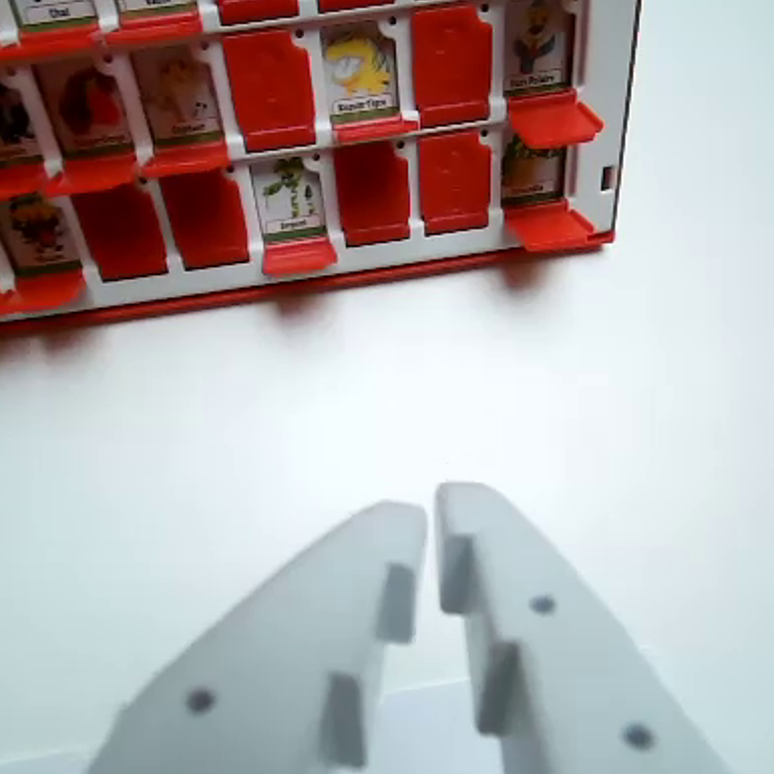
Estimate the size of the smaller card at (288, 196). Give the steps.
Actual span ≈ 2.8 cm
Edges: (282, 160), (295, 238)
Span in pixels = √((295 − 282)² + (238 − 160)²) = 79 px
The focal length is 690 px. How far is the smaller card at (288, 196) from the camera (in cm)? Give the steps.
Distance from the camera = focal length × actual span ÷ span in pixels = 690 × 2.8 ÷ 79 = 24.5 cm
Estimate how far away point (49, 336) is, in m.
0.281
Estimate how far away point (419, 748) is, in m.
0.236
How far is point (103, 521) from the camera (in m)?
0.258
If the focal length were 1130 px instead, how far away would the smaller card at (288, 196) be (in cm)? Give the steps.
Distance from the camera = focal length × actual span ÷ span in pixels = 1130 × 2.8 ÷ 79 = 40.1 cm
